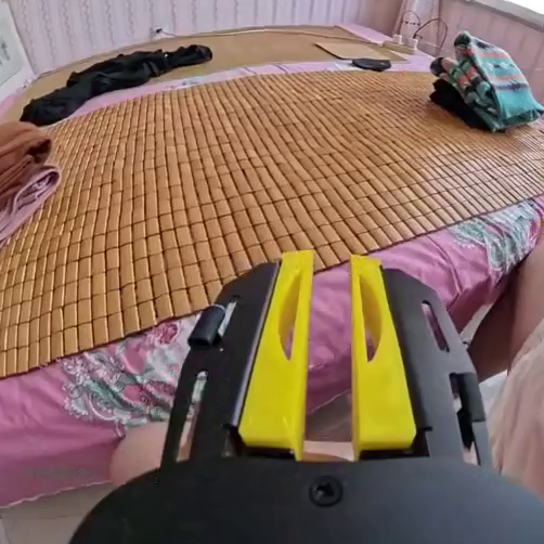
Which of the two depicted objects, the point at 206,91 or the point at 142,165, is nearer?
the point at 142,165

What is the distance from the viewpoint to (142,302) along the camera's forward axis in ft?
1.182

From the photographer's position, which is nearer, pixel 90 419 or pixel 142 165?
pixel 90 419

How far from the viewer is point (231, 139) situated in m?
0.585

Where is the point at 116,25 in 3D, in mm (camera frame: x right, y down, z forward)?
(-892, -1233, 1187)

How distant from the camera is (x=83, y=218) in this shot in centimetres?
46.1

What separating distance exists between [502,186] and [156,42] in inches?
66.76

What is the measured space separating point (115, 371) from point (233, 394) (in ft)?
0.992

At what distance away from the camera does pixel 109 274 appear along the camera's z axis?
38.8cm

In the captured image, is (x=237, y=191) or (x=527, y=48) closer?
(x=237, y=191)

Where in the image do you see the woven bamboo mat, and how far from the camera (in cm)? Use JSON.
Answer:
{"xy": [247, 177], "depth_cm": 50.1}

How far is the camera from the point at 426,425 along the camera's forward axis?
2.34 inches

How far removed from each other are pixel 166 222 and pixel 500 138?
0.818 meters

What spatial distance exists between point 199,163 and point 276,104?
0.975ft

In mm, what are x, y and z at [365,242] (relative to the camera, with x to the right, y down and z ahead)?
(127, -40, 401)

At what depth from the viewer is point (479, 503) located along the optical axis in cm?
3.8

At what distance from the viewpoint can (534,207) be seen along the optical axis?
1.440 ft

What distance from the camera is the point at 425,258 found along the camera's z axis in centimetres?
38.2
